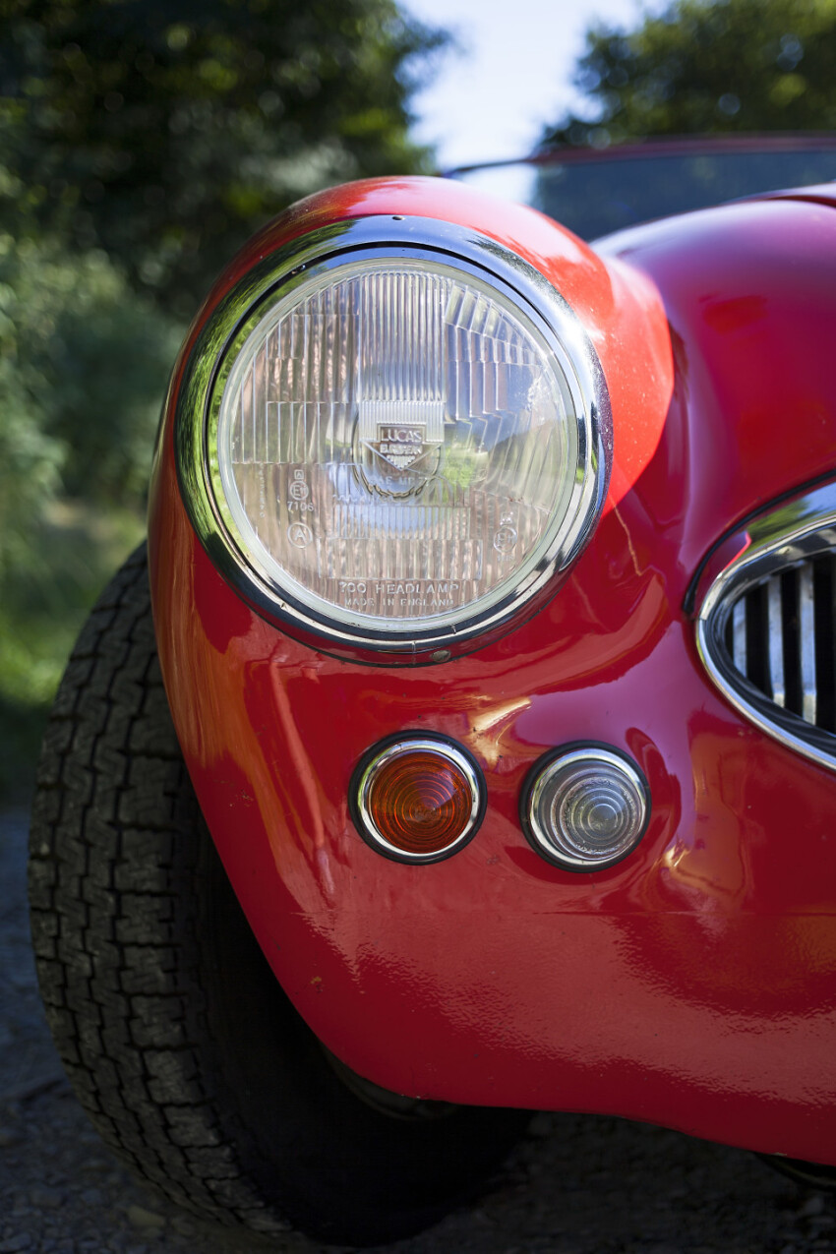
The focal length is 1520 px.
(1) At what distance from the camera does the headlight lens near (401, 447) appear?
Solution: ~69.9 centimeters
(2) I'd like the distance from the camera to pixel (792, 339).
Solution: ~76.2 centimeters
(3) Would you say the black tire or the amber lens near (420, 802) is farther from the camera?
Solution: the black tire
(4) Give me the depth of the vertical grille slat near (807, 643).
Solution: ~73.2 centimeters
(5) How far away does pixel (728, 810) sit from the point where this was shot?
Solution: ~69.6 centimeters
